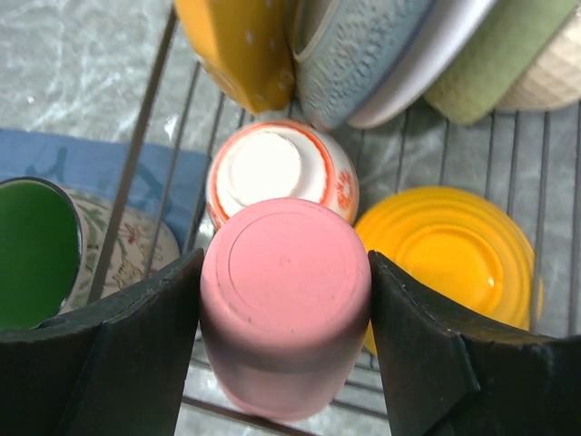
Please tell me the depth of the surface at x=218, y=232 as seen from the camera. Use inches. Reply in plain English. From where the picture was taken, the surface at x=218, y=232 is about 4.8 in away.
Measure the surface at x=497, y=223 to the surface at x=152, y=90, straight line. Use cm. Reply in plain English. A straight line from the surface at x=497, y=223 to the surface at x=152, y=90 would be 22.8 cm long.
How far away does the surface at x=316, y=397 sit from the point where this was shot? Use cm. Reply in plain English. The camera sees the surface at x=316, y=397 at a depth of 12.6 cm.
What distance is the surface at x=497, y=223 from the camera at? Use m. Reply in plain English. The surface at x=497, y=223 has a depth from the camera of 0.214 m.
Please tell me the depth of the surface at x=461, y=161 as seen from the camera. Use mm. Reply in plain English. Seen from the camera, the surface at x=461, y=161 lies at a depth of 275 mm.
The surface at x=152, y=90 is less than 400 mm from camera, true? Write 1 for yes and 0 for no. 1
